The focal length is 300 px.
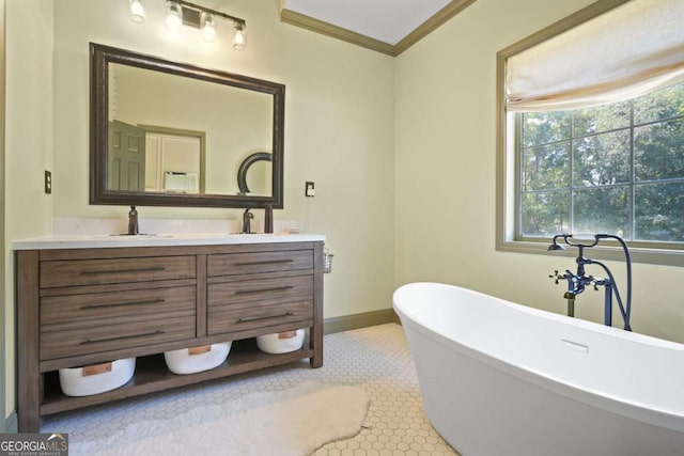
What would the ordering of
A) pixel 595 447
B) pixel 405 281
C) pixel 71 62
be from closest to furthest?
pixel 595 447, pixel 71 62, pixel 405 281

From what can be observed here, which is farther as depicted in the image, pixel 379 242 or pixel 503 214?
pixel 379 242

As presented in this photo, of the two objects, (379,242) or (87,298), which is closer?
(87,298)

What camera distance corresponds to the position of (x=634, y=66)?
148 cm

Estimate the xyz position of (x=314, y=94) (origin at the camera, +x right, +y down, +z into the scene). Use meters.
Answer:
(-0.23, -1.12, 2.55)

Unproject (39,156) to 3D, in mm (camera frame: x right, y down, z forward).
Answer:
(-1554, -367, 1563)

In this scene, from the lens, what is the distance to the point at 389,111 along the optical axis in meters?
2.93

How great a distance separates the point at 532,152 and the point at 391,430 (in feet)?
6.07

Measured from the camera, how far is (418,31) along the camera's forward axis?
2.61 m

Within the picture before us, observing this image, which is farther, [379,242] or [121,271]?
[379,242]

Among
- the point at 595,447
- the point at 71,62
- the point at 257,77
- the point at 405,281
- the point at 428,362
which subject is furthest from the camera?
the point at 405,281

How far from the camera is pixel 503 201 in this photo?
2025 millimetres

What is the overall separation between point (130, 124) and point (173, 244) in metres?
0.95

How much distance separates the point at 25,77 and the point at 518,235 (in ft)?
9.21

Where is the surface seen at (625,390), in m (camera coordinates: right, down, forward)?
(1.12, 0.64, 1.21)

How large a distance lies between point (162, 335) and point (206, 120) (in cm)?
143

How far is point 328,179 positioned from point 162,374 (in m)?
1.77

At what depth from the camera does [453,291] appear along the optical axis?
6.14 ft

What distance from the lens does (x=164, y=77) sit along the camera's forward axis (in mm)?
2014

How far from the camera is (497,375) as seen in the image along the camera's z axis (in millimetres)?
1011

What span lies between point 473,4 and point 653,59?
4.03ft

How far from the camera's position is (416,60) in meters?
2.70

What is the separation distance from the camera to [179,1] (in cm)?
205
